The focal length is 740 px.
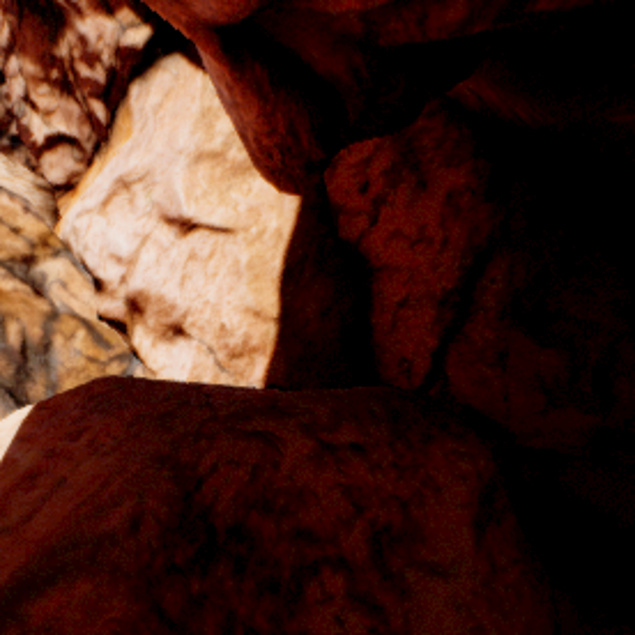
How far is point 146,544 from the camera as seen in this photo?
2.86 metres

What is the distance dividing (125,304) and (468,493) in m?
16.8

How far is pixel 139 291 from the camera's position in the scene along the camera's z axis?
19599 millimetres

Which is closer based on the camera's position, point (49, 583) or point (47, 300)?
point (49, 583)

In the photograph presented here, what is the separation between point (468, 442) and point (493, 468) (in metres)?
0.26

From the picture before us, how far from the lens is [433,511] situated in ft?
13.4

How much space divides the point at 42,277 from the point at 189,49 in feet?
25.8

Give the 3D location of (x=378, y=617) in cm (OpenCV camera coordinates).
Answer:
(28, 150, 369)

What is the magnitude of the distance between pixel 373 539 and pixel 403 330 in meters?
14.6

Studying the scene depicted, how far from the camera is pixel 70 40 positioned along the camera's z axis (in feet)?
72.8

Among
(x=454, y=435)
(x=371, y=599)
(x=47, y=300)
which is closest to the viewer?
(x=371, y=599)

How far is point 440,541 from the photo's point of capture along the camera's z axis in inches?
160

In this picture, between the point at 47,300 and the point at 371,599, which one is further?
the point at 47,300

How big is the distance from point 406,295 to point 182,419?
15.2 m

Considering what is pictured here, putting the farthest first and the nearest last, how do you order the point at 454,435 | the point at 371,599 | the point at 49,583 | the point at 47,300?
1. the point at 47,300
2. the point at 454,435
3. the point at 371,599
4. the point at 49,583

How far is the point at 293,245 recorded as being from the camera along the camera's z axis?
64.1 feet

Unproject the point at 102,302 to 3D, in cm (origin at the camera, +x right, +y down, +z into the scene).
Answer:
(-604, -40, 1990)

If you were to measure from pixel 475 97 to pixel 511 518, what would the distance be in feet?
43.5

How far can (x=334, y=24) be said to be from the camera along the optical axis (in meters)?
8.68

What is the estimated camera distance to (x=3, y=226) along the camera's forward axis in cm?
1938

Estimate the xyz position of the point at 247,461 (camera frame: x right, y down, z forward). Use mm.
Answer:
(-331, 662, 3320)

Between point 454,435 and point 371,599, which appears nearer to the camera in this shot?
point 371,599

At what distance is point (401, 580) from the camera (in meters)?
3.87
